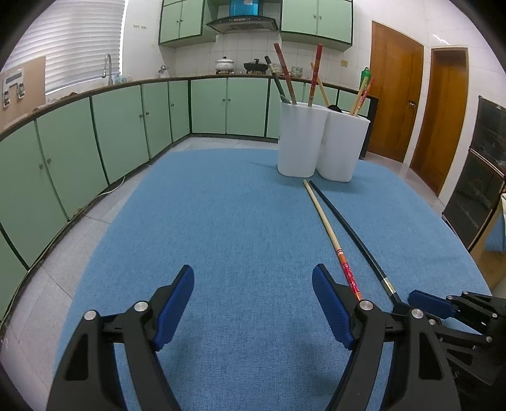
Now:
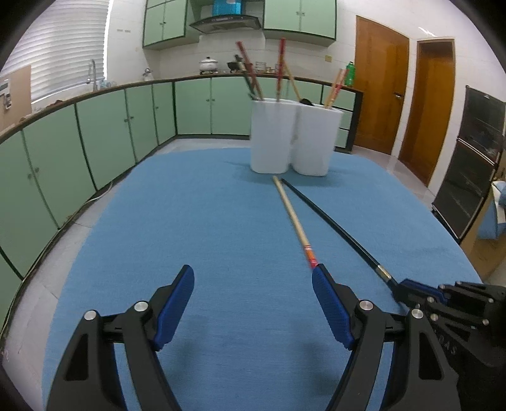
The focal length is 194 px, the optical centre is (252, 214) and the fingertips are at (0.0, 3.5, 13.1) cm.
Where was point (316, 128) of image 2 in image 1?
[343, 134]
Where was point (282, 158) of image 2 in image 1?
[310, 162]
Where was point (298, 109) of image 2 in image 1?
[328, 115]
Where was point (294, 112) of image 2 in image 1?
[325, 118]
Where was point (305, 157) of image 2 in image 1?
[332, 163]
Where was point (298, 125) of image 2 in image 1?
[327, 131]
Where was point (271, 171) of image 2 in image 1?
[297, 174]
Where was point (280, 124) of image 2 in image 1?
[310, 128]
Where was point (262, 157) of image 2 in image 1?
[290, 161]
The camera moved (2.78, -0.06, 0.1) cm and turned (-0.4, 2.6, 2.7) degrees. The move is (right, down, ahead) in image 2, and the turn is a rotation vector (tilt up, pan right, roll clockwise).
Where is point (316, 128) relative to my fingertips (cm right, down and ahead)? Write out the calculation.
Match in image 1: (343, 134)
Lens distortion: too large to triangulate
Depth by eye ≈ 26.8 cm
Right of the camera ≈ 9.9 cm
Down from the camera ≈ -13.3 cm
From the fingertips = (right, down, depth) − fingertips = (9.9, -13.3, 26.8) − (0.0, 3.5, 13.1) = (9.9, -16.8, 13.7) cm
Between the fingers? no
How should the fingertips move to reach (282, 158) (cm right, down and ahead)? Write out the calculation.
Match in image 1: (310, 162)
Lens distortion: too large to triangulate
Depth by eye ≈ 30.7 cm
Right of the camera ≈ 4.9 cm
Down from the camera ≈ -9.2 cm
From the fingertips = (right, down, depth) − fingertips = (4.9, -9.2, 30.7) − (0.0, 3.5, 13.1) = (4.9, -12.7, 17.6) cm
Between the fingers? no
